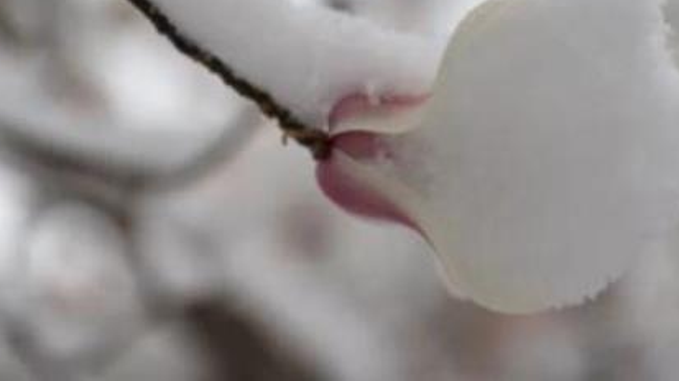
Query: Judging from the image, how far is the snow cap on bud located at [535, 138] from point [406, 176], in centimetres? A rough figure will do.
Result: 3 cm.
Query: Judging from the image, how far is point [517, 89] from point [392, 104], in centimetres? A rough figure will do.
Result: 3 cm.
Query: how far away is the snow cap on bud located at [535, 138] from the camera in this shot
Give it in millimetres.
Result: 463 mm.
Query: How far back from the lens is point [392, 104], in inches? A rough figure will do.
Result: 19 in.
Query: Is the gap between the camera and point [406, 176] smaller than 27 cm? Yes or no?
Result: No.
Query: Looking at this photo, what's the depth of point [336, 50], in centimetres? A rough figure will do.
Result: 49 cm.
